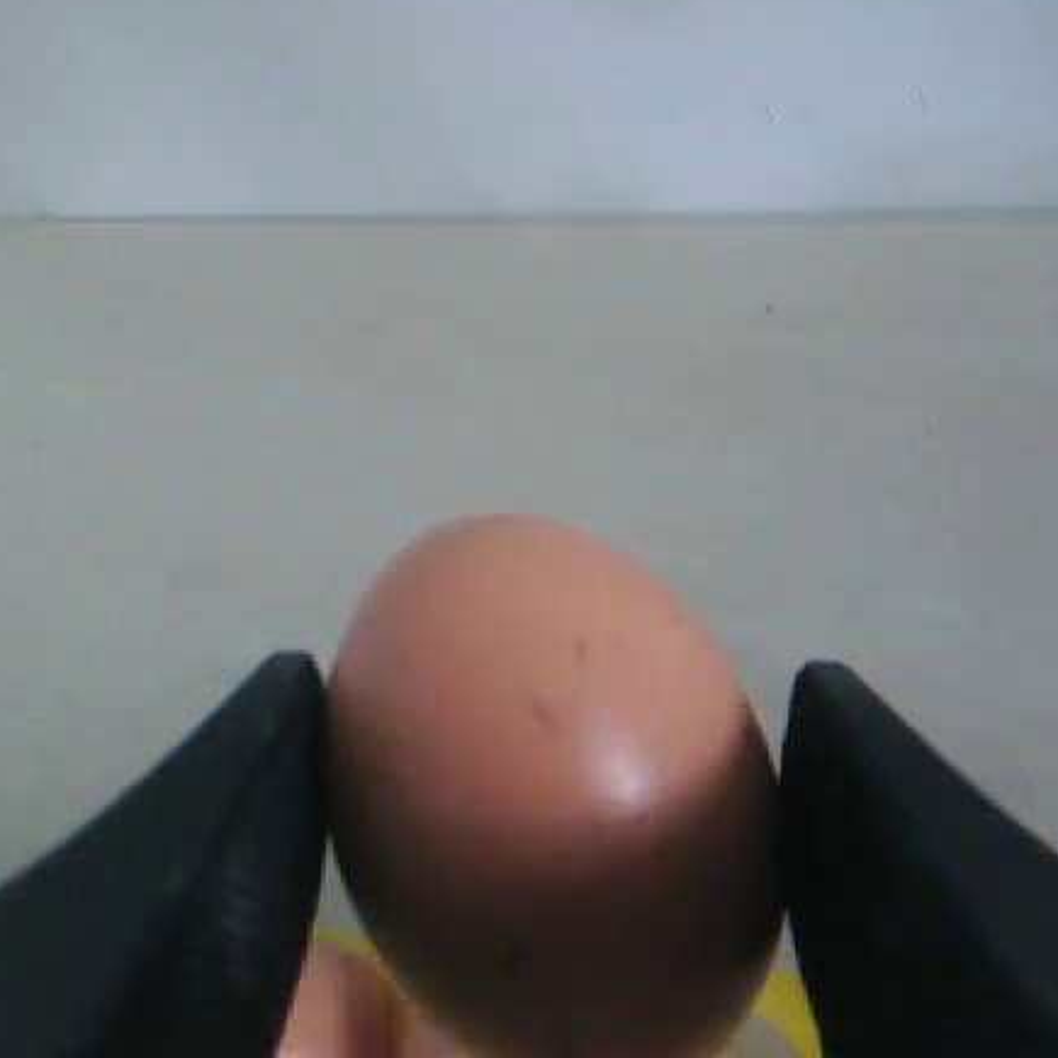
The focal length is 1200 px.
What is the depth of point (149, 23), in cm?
51.0
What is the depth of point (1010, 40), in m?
0.35
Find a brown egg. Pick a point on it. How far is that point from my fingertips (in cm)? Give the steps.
Where the fingertips would meet: at (562, 742), depth ≈ 12.0 cm
Brown egg: at (553, 764), depth ≈ 9.7 cm
Forward = object depth − fingertip depth = 9.7 − 12.0 = -2.3 cm
Right of the fingertips ≈ -0.1 cm
Down from the fingertips ≈ -0.4 cm
Distance = √(forward² + right² + down²) = √((-2.3)² + (-0.1)² + (-0.4)²) = 2.3 cm
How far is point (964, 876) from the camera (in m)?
0.08
